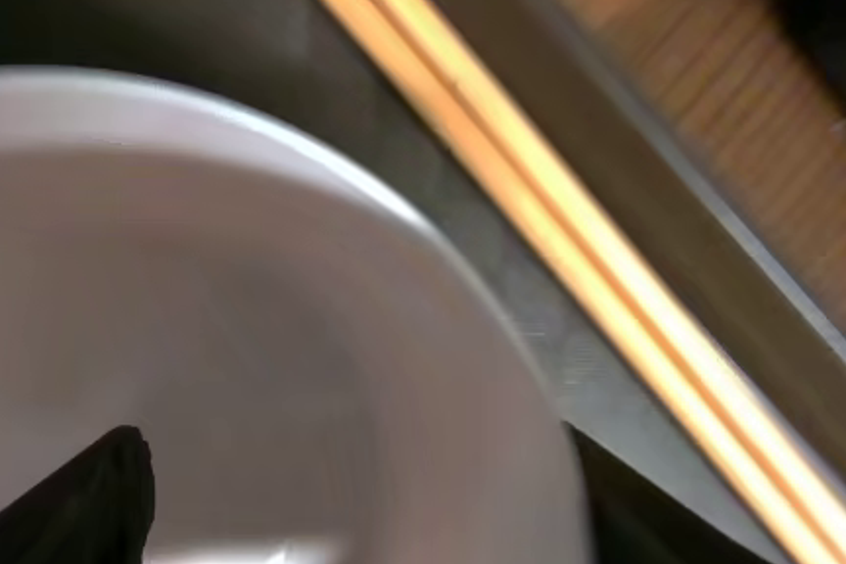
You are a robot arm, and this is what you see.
Query: Quick check: fingertips to the white bowl @ <32, 259>, along the approach axis, how far, in cm? Tell me briefly.
Result: About 1.8 cm, forward only.
Query: How far to the side of the end effector does the white bowl @ <32, 259> lie, in cm? Tell me briefly.
Result: Approximately 4.7 cm left.
